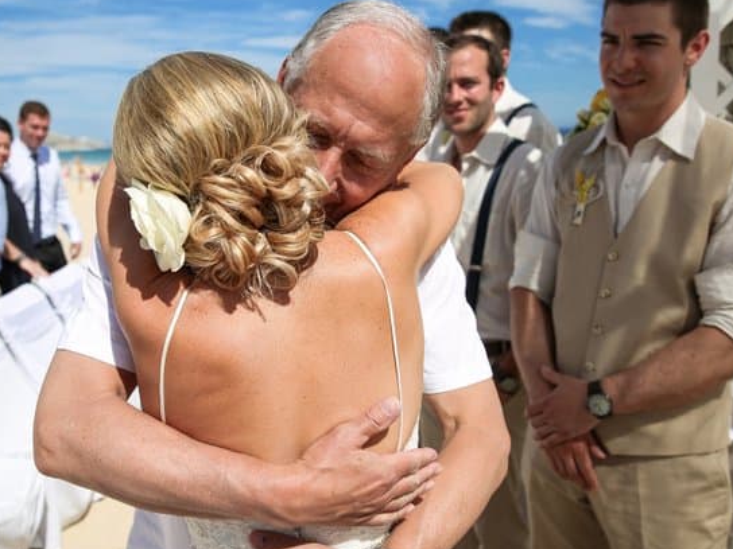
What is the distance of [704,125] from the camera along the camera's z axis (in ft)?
8.08

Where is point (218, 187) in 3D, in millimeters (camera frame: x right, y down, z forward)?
(-227, -134, 1133)

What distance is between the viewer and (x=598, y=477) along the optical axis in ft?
8.53

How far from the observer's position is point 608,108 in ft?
11.3

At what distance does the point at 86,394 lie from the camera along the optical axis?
4.29 feet

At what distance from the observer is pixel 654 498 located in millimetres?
2499

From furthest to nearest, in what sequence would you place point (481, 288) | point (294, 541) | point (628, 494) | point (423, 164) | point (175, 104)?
point (481, 288), point (628, 494), point (423, 164), point (294, 541), point (175, 104)

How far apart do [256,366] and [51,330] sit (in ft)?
15.0

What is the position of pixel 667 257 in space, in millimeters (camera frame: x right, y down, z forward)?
(954, -53, 2411)

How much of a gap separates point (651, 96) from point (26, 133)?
663 cm

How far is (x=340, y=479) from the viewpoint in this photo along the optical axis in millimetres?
1220

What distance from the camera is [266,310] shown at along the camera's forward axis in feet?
3.94

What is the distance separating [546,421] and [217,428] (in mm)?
1650

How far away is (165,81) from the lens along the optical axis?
3.77 feet

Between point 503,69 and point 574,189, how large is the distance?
4.65 ft

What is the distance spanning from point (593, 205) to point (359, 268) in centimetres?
156

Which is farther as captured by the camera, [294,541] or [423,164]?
[423,164]

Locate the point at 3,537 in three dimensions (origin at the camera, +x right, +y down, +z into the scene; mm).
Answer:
(-1798, 1305, 3555)

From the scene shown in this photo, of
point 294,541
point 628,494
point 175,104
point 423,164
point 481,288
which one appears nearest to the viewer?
point 175,104

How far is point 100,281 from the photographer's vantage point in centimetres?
142

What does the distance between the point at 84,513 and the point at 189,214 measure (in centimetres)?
422

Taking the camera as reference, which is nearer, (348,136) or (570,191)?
(348,136)

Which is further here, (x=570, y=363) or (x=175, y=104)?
(x=570, y=363)
